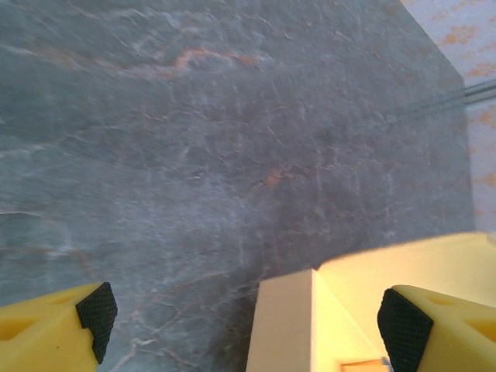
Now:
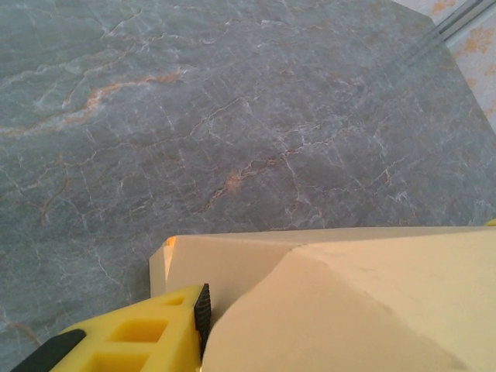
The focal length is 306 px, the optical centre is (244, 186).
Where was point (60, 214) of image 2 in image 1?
[131, 162]
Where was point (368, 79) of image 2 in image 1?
[399, 120]
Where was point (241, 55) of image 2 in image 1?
[311, 60]
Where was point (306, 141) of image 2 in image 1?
[337, 161]
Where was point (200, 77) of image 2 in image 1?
[273, 70]
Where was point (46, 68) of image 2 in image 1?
[151, 12]
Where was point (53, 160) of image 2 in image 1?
[136, 108]
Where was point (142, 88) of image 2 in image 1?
[225, 63]
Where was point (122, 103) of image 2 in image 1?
[205, 72]
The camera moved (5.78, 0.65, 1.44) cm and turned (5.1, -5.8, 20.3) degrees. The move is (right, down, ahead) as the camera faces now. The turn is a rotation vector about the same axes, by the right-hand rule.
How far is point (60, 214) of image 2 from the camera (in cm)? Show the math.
Match in image 1: (131, 162)
Lens distortion: small
Without the rotation = (131, 162) rotated by (-5.1, 5.8, -20.3) degrees = (168, 223)
Disparity in x = 168 - 60 = 108 px
Pixels from centre = 168 - 244 = -76 px
Depth = (focal length · move right - pixels from centre · move ahead) / disparity = (306 · 5.78 - (-76) · 1.44) / 108 = (1768.68 - (-109.44)) / 108 = 1878.12 / 108 = 17.4 cm
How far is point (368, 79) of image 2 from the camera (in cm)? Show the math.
Match in image 1: (399, 120)
Lens distortion: small
Without the rotation = (399, 120) rotated by (-5.1, 5.8, -20.3) degrees = (406, 88)
Disparity in x = 406 - 368 = 38 px
Pixels from centre = 406 - 244 = 162 px
Depth = (focal length · move right - pixels from centre · move ahead) / disparity = (306 · 5.78 - 162 · 1.44) / 38 = (1768.68 - 233.28) / 38 = 1535.4 / 38 = 40.4 cm
